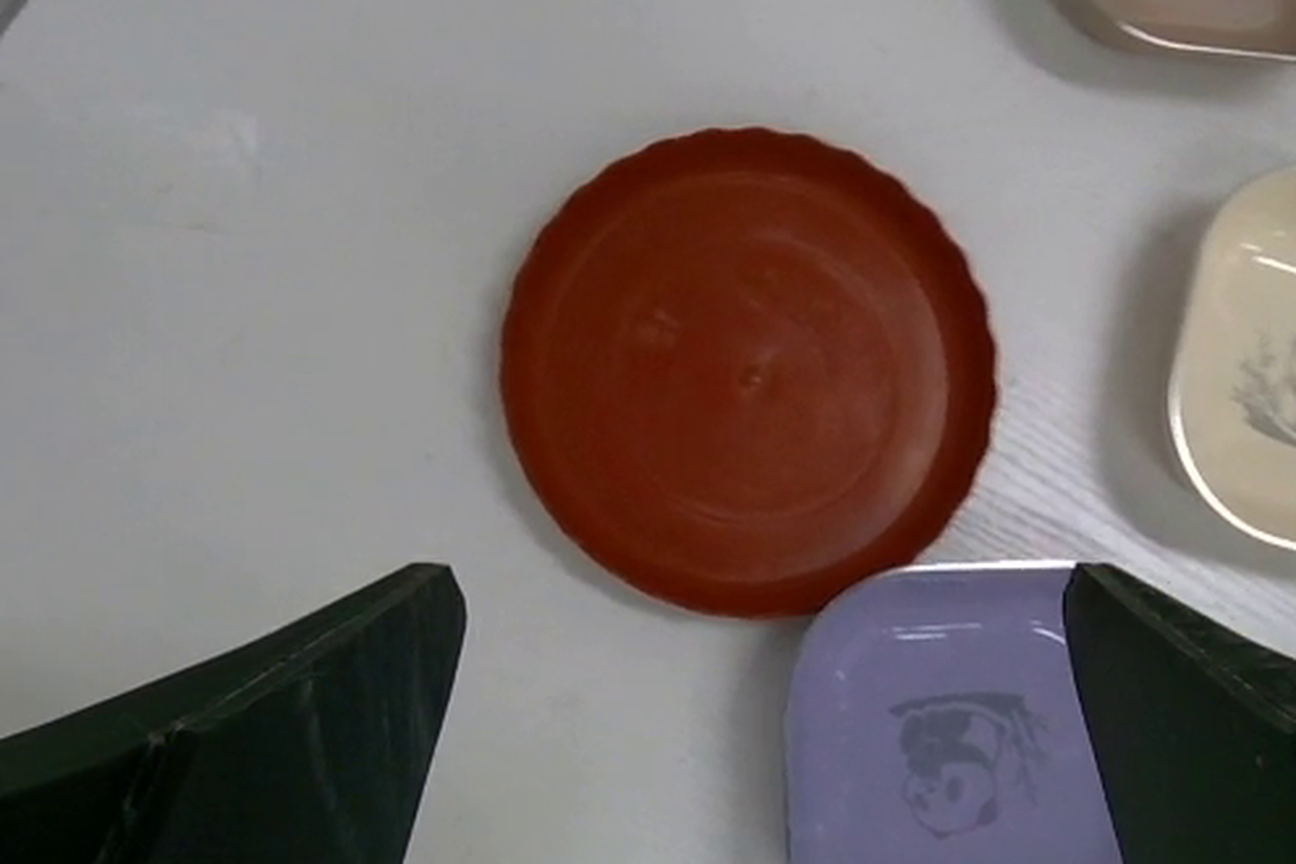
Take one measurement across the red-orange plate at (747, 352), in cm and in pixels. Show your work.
Real size ≈ 17.4 cm
Edges: (532, 484), (962, 256)
Apparent size = √((962 - 532)² + (484 - 256)²) = 487 px
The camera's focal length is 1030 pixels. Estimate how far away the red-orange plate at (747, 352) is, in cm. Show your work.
Distance = focal length · real size / apparent size = 1030 · 17.4 / 487 = 36.8 cm
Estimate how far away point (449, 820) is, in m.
0.34
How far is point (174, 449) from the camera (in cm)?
33.7
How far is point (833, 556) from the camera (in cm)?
36.2
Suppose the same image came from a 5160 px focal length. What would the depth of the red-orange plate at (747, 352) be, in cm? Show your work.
Distance = focal length · real size / apparent size = 5160 · 17.4 / 487 = 184.4 cm
